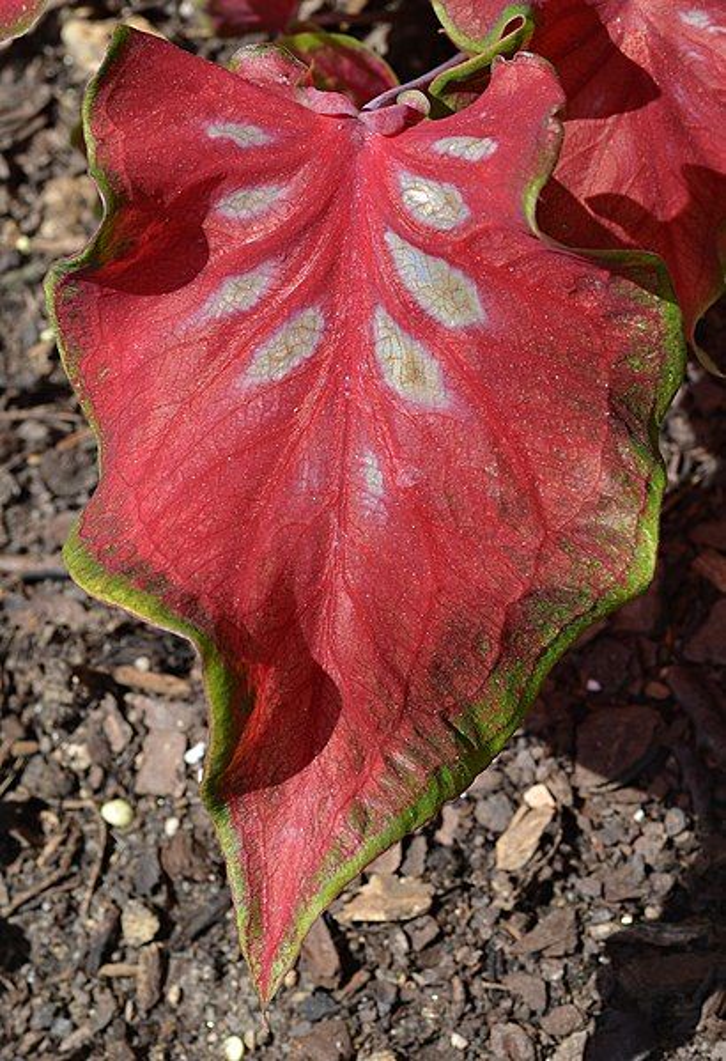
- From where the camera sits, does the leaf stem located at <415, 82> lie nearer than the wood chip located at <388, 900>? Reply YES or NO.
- YES
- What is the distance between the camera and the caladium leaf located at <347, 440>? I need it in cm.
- 40.4 cm
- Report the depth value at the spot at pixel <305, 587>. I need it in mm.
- 402 mm
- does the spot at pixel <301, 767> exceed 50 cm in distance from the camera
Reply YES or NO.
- NO
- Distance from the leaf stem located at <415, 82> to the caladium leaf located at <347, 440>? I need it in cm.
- 9.6 cm
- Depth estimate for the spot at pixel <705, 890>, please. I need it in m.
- 0.518 m
